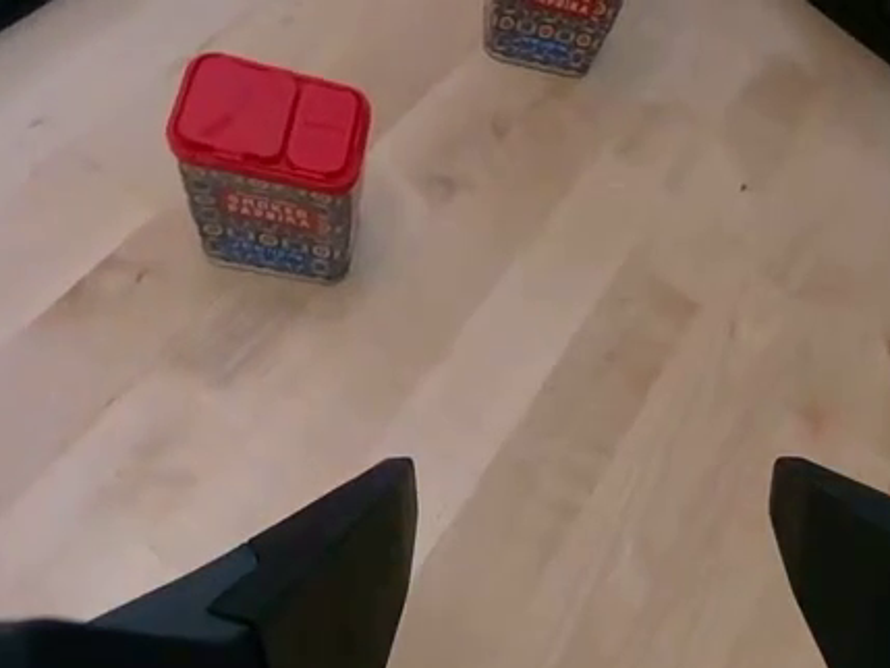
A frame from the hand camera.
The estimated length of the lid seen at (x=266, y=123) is 65 mm.
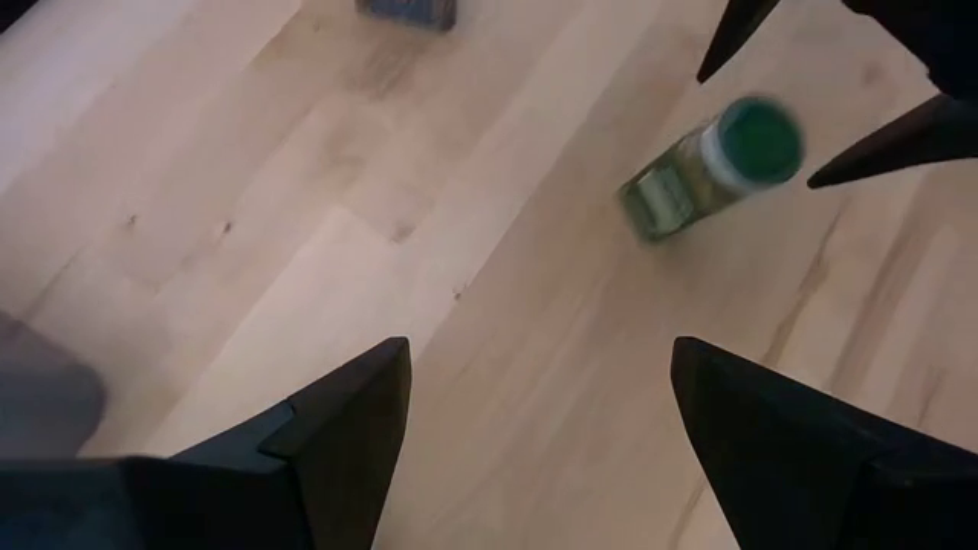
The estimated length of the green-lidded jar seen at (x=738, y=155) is 113 mm.
